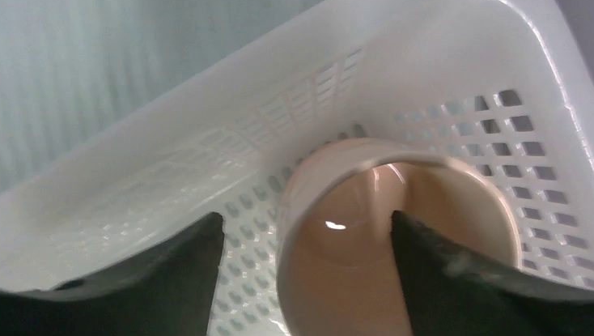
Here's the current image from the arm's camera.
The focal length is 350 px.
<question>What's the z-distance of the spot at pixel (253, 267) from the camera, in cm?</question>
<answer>About 21.3 centimetres.</answer>
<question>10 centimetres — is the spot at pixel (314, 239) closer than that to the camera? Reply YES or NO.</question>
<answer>NO</answer>
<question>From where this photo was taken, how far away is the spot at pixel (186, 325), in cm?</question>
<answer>The depth is 10.2 centimetres.</answer>
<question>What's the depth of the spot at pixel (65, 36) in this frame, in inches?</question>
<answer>The spot at pixel (65, 36) sits about 7.4 inches away.</answer>
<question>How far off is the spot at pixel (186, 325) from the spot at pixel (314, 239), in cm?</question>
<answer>Roughly 11.2 centimetres in a straight line.</answer>
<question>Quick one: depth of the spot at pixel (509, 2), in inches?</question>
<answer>I'd say 4.0 inches.</answer>
